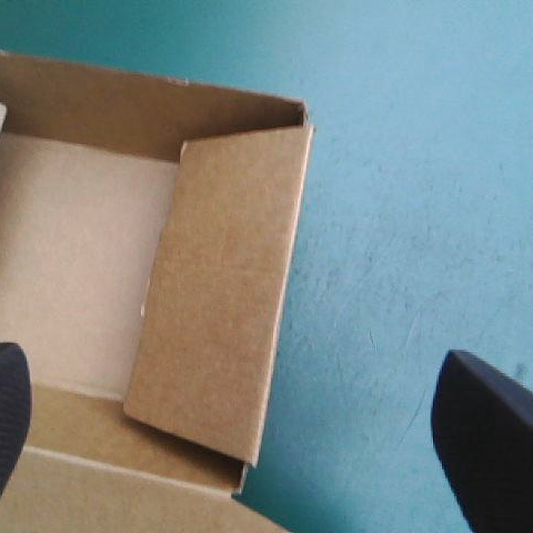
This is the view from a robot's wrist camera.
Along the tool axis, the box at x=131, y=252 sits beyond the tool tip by 0.260 m.
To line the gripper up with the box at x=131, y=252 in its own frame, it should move 0.071 m left and 0.073 m down.
